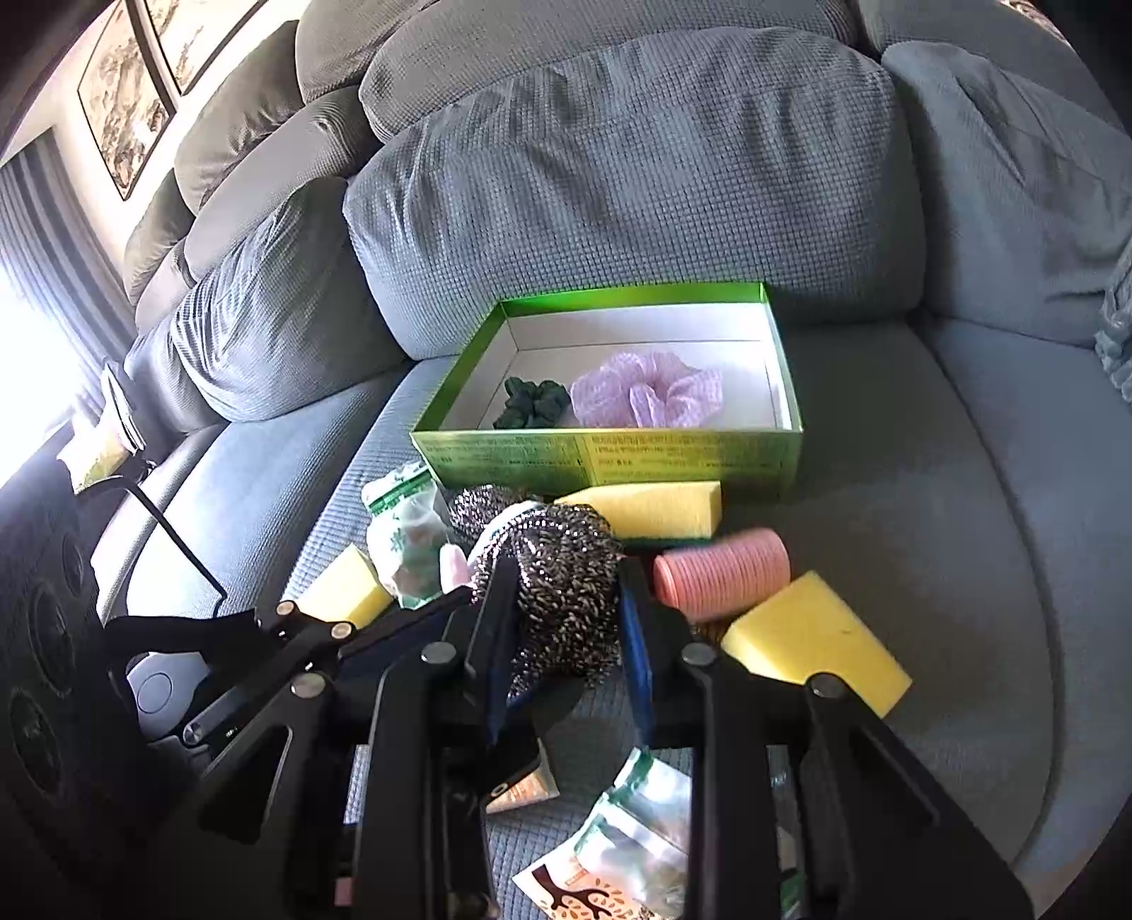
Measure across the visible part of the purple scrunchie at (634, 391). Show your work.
Actual size ≈ 11.8 cm
Edge pixels: (570, 389), (722, 389)
Size in pixels = 722 - 570 = 152 px
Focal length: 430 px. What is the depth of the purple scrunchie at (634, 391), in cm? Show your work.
Distance from the camera = focal length * actual size / size in pixels = 430 * 11.8 / 152 = 33.4 cm
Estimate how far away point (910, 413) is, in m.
0.29
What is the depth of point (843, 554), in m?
0.24
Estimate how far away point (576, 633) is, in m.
0.11
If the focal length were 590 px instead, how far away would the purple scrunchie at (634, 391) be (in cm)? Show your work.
Distance from the camera = focal length * actual size / size in pixels = 590 * 11.8 / 152 = 45.8 cm
